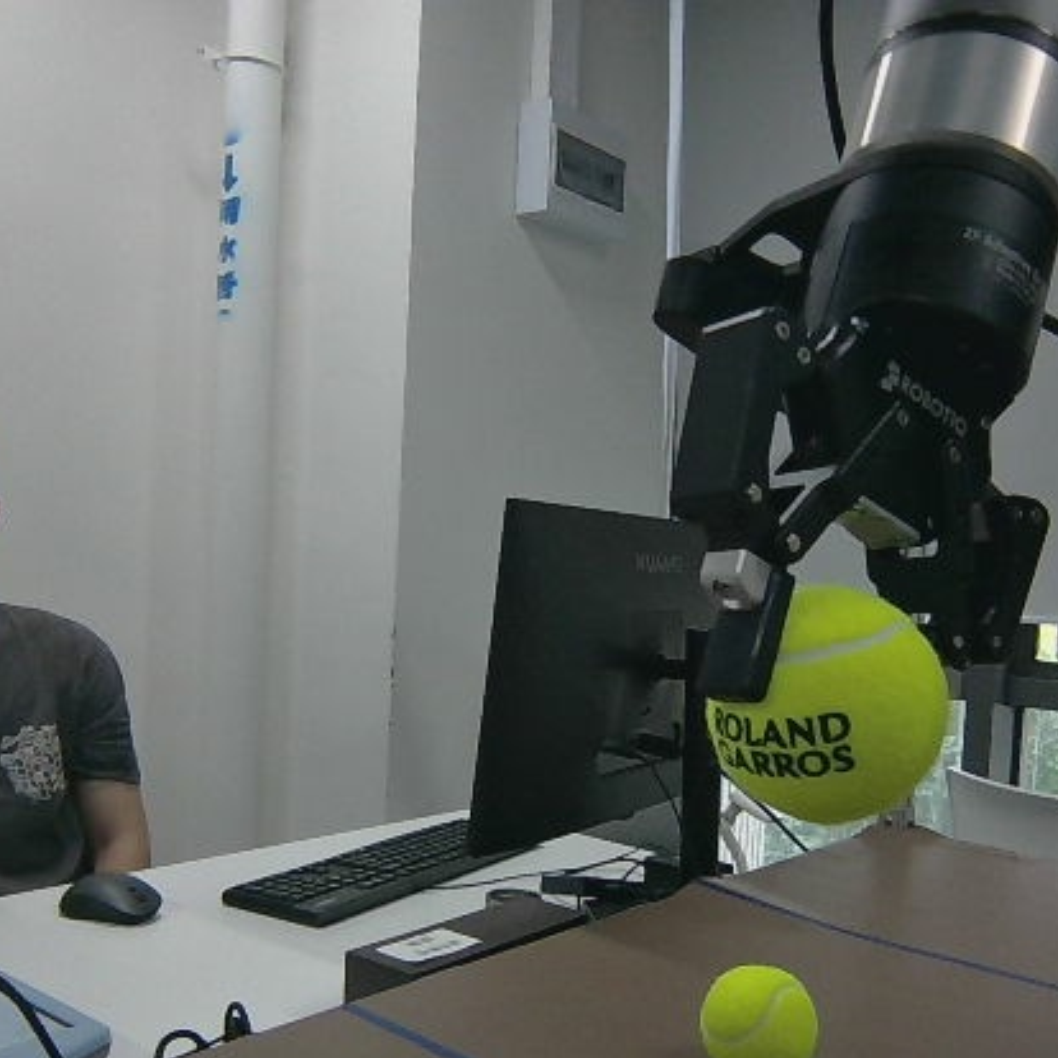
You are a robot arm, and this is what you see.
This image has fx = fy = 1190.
Camera depth of the ball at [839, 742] relative to the monitor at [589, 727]: closer.
Which way the monitor moves to reach the ball, left or right in the image: right.
